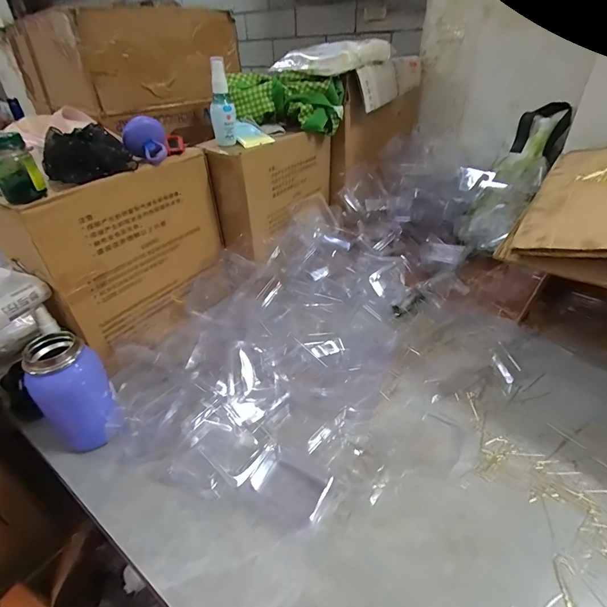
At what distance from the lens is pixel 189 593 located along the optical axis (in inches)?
12.74

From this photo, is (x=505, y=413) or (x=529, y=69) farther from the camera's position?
(x=529, y=69)

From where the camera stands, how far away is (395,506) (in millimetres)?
376

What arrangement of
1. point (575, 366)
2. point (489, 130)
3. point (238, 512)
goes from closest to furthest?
point (238, 512), point (575, 366), point (489, 130)

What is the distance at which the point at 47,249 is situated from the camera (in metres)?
0.422

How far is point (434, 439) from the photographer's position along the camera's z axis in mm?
443

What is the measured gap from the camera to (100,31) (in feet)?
2.014

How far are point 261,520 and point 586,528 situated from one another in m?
0.327

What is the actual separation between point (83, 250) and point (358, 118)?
0.582 meters

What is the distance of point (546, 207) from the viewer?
0.487 metres

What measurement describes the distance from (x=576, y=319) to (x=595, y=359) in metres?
0.085

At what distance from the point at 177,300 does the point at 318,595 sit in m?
0.460

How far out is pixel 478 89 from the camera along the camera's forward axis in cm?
85.6

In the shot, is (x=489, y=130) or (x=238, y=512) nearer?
(x=238, y=512)

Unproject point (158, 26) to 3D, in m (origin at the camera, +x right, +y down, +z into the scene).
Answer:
(-0.271, -0.516, 0.665)

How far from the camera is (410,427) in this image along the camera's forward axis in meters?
0.460

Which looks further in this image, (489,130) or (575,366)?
(489,130)

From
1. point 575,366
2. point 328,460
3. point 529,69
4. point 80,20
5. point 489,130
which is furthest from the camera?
point 489,130

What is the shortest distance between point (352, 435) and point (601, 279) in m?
0.341

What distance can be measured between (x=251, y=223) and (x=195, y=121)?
1.025 feet

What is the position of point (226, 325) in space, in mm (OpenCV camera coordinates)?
(-117, 33, 544)

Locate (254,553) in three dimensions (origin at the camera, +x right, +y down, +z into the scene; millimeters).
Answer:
(-48, 245, 349)

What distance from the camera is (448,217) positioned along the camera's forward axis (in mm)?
800
